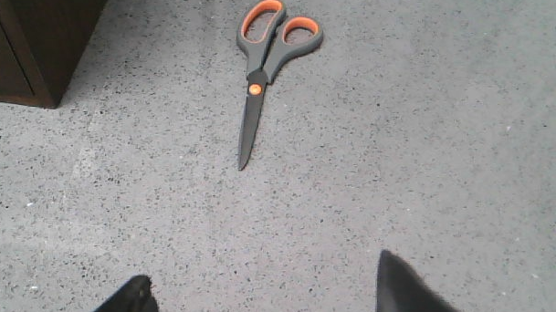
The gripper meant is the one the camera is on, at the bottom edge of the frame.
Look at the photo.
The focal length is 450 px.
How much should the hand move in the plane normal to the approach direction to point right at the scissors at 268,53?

0.2 cm to the right / 3.7 cm up.

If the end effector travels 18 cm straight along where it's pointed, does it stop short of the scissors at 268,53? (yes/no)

Yes.

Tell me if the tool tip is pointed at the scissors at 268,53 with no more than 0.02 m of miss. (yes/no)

No.

